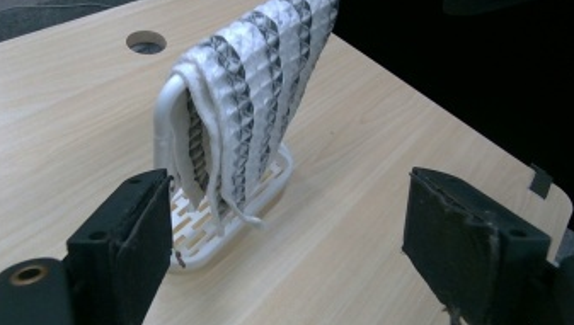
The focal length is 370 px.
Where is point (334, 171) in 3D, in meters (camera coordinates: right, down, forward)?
(0.051, 0.009, 0.406)

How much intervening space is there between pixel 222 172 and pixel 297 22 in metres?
0.095

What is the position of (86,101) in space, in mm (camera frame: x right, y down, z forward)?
(-212, -65, 373)

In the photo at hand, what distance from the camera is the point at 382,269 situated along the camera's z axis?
34.9 cm

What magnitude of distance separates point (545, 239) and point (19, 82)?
0.452 m

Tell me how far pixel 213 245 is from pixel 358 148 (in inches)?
8.60

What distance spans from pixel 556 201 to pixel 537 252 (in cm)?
48.8

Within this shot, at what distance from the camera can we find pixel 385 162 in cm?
43.5

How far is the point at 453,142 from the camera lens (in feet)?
1.605

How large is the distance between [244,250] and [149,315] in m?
0.093

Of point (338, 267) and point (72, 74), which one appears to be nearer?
point (338, 267)

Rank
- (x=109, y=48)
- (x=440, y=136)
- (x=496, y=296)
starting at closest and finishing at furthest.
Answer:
(x=496, y=296) → (x=109, y=48) → (x=440, y=136)

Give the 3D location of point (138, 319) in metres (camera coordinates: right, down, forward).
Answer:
(-0.030, 0.031, 0.071)

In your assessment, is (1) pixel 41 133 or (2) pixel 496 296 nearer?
(2) pixel 496 296

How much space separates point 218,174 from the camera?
194mm

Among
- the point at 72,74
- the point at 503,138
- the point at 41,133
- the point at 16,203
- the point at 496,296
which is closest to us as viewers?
the point at 496,296

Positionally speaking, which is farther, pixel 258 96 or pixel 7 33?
pixel 7 33

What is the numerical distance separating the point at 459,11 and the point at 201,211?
242 millimetres

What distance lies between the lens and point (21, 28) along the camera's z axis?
1246mm

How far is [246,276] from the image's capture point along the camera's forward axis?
308 millimetres

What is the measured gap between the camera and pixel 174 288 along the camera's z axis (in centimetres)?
28.6

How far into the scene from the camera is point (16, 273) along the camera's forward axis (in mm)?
58

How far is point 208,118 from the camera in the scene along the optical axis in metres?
0.169
